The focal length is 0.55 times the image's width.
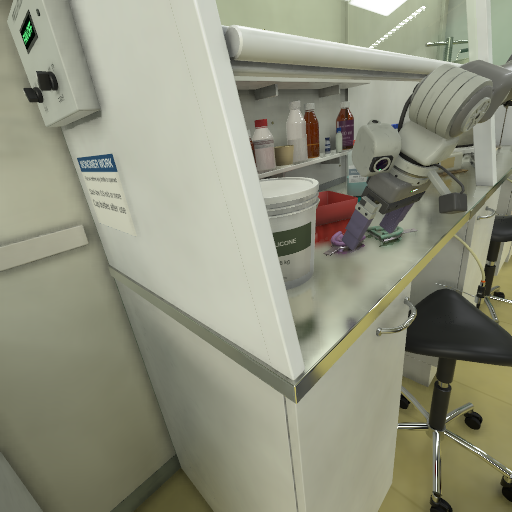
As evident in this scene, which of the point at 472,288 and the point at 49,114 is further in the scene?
the point at 472,288

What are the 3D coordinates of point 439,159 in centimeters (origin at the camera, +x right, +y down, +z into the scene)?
(24.6, -13.0, 39.1)

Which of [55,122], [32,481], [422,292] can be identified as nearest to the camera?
[55,122]

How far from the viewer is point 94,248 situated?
750 millimetres

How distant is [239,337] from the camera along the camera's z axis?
1.330ft

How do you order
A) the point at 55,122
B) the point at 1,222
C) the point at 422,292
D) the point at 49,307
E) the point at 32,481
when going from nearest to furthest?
the point at 55,122 < the point at 1,222 < the point at 49,307 < the point at 32,481 < the point at 422,292

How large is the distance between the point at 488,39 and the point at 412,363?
1.232 metres

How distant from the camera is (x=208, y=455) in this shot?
0.757m

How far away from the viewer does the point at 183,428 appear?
33.48 inches

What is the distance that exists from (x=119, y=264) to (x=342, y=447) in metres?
0.611

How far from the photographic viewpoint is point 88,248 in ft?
2.428

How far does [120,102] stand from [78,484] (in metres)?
1.034

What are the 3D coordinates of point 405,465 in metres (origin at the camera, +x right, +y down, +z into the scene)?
(0.527, 0.739, 1.028)

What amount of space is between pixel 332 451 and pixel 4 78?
3.028 feet

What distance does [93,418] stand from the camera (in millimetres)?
838

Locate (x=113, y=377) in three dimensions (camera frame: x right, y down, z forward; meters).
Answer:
(-0.418, 0.357, 0.856)

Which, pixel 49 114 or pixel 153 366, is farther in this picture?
pixel 153 366

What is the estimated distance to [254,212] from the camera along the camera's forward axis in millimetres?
297

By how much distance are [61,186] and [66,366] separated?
45.9cm

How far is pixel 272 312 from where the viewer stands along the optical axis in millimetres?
327

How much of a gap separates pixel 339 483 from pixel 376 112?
1.556m

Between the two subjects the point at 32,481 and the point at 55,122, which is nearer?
the point at 55,122

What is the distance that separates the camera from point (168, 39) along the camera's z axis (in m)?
0.289
